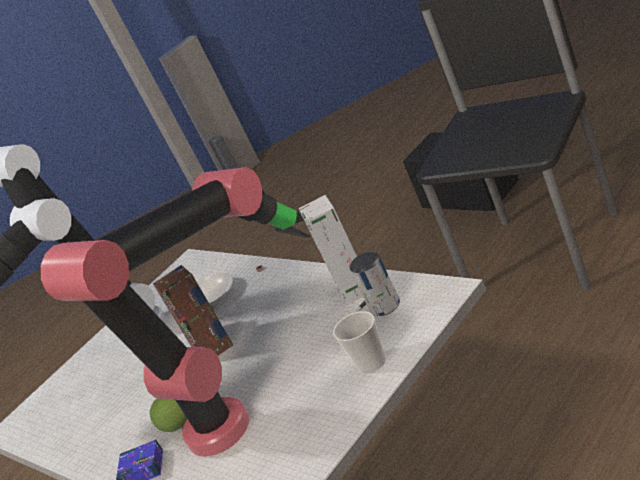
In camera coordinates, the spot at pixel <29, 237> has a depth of 1.95 m.
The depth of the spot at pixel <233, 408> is 1.85 m.
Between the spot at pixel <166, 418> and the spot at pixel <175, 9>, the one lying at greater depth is the spot at pixel <175, 9>.
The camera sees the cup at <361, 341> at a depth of 1.77 m.
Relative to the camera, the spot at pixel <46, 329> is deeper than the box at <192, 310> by 2.10 m.
